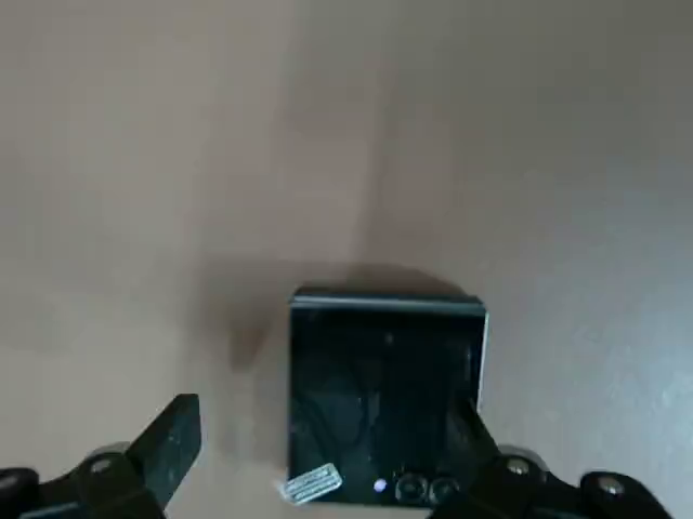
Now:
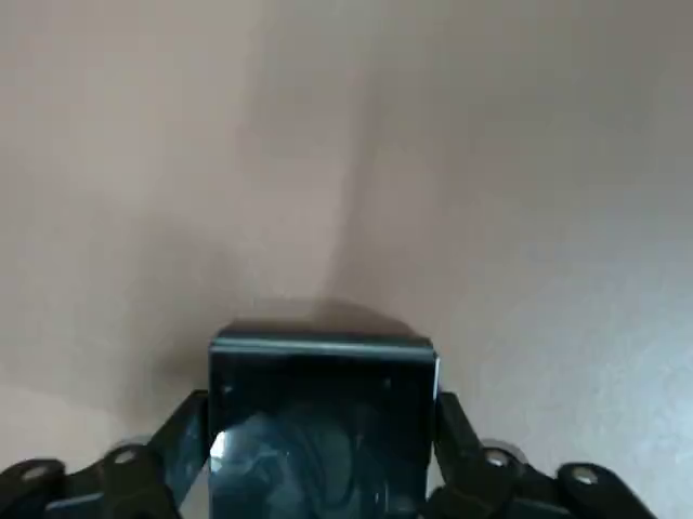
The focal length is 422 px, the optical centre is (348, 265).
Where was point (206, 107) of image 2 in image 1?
[278, 94]
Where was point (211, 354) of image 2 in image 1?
[292, 309]
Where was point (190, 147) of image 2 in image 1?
[263, 130]
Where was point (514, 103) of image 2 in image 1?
[554, 87]
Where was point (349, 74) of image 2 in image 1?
[406, 63]
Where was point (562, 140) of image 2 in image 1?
[597, 120]
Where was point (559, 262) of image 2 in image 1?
[592, 230]
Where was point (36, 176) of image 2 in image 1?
[128, 158]
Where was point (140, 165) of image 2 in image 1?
[219, 147]
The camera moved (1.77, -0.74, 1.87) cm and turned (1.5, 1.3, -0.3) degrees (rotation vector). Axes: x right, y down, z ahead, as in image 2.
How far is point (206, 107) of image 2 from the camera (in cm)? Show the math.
Match in image 1: (278, 94)
Lens distortion: small
With the camera's turn undone = (278, 94) rotated by (-1.5, -1.3, 0.3) degrees = (270, 106)
Parallax in x = 270 - 206 = 64 px
Pixels from centre = 270 - 348 = -78 px
Depth = (focal length × move right - pixels from centre × move ahead) / parallax = (422 × 1.77 - (-78) × 1.87) / 64 = (746.94 - (-145.86)) / 64 = 892.8 / 64 = 13.9 cm
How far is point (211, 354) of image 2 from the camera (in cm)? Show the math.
Match in image 1: (292, 309)
Lens distortion: small
With the camera's turn undone = (292, 309) rotated by (-1.5, -1.3, 0.3) degrees = (282, 320)
Parallax in x = 282 - 211 = 71 px
Pixels from centre = 282 - 348 = -66 px
Depth = (focal length × move right - pixels from centre × move ahead) / parallax = (422 × 1.77 - (-66) × 1.87) / 71 = (746.94 - (-123.42)) / 71 = 870.36 / 71 = 12.3 cm
